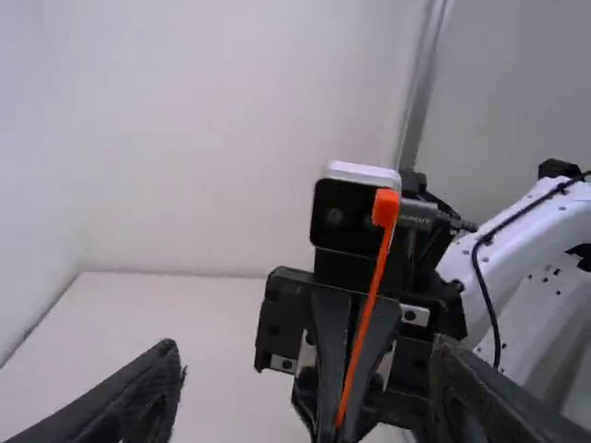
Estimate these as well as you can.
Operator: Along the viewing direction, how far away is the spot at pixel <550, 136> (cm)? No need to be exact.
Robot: About 91 centimeters from the camera.
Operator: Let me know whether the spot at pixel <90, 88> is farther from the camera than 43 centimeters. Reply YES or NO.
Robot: YES
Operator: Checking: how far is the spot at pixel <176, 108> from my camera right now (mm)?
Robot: Depth: 800 millimeters.
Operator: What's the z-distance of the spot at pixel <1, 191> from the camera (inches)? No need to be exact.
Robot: Estimated at 25 inches.
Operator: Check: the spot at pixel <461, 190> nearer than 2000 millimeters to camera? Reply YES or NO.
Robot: YES
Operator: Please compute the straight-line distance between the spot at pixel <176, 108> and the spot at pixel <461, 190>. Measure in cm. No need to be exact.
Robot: Straight line: 73 centimeters.
